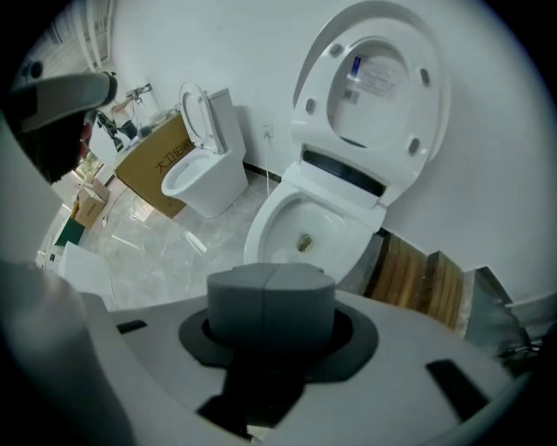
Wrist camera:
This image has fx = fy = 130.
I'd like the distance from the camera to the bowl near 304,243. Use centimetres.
The camera is 66.3cm from the bowl near 304,243.
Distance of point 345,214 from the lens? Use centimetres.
Depth: 43.3cm.
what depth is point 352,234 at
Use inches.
Around 16.2in.
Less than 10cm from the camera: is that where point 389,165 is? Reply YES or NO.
NO.
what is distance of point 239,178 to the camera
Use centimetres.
Its depth is about 90.5cm.
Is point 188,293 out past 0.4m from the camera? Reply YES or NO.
YES.
